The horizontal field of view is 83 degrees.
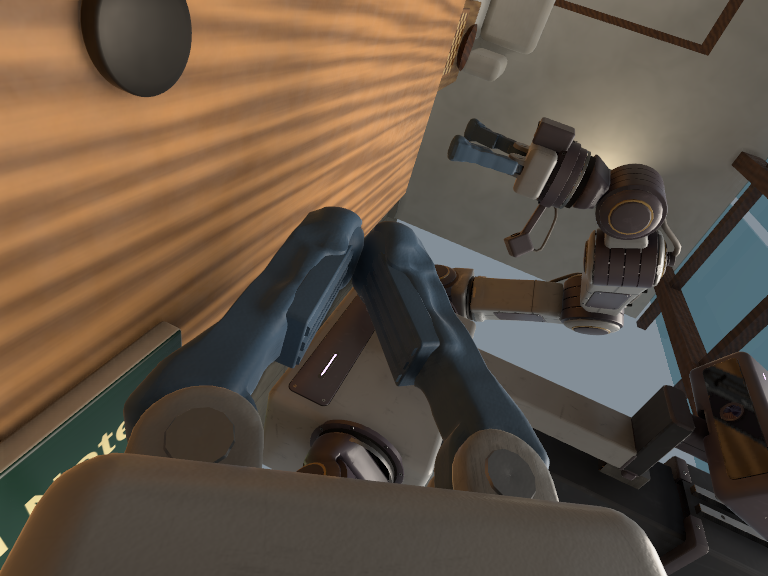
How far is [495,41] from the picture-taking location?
410.6cm

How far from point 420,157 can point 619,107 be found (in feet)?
6.948

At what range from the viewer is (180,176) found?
1.736ft

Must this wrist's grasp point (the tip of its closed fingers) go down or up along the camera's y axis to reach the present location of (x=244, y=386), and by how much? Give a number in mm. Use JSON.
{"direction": "down", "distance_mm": 29}

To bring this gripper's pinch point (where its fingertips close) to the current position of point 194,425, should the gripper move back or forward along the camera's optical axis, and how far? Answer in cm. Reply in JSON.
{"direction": "back", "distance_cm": 6.1}

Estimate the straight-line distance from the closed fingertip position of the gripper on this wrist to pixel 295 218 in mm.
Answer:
822

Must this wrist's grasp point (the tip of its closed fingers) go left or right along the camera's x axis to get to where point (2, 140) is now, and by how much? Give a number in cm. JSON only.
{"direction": "left", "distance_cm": 28.3}

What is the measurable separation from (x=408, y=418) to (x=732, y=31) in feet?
16.229

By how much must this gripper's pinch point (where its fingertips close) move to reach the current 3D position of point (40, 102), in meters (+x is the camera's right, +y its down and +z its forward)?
(-0.266, -0.135, 0.220)

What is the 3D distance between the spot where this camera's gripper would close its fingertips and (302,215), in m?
0.850

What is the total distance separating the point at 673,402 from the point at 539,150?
32.4 centimetres

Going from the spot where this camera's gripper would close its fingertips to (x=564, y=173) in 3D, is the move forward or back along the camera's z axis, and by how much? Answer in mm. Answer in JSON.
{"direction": "forward", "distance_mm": 300}

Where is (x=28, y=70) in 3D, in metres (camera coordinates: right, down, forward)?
(-0.268, -0.164, 0.325)

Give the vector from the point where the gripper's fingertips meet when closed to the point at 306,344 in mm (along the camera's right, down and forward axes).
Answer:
(-9, 24, -30)

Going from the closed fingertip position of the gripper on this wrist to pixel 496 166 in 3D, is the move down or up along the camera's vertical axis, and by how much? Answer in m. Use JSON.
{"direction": "up", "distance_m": 0.110}

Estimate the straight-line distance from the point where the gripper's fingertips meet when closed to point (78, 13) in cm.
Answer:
38.1

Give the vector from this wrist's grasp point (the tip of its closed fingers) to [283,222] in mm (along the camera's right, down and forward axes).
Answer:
(-194, -119, 743)

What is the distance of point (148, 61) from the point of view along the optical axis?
390mm

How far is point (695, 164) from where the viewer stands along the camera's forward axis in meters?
4.276

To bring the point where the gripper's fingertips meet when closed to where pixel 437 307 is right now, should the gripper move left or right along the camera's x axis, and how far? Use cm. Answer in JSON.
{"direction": "right", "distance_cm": 2.0}
